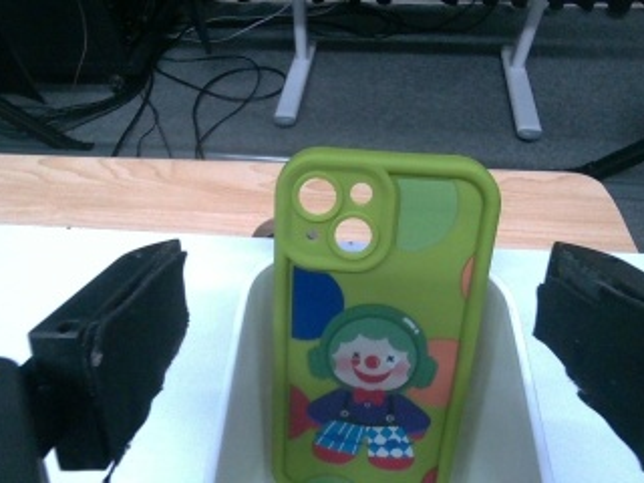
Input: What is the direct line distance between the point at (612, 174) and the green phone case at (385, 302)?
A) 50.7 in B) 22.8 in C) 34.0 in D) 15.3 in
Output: A
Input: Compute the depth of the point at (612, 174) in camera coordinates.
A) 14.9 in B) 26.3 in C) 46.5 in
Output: C
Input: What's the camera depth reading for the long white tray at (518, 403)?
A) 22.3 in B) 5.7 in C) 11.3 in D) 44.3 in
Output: B
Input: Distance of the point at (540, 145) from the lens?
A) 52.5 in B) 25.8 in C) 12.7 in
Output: A
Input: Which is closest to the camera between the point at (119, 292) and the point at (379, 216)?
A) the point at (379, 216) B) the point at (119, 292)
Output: B
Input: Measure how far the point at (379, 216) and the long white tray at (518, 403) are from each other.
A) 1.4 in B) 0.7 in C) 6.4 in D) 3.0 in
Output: D
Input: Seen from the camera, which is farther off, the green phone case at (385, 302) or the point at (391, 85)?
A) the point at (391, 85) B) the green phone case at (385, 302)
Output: A
